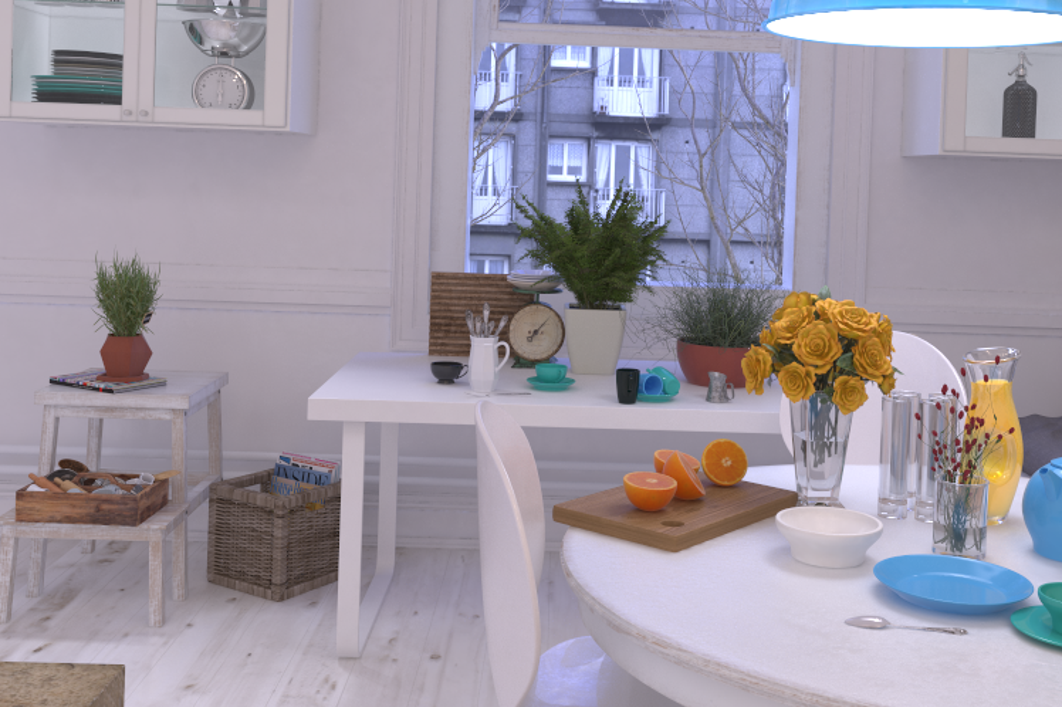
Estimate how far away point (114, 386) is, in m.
3.387
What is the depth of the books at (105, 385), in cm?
339.2
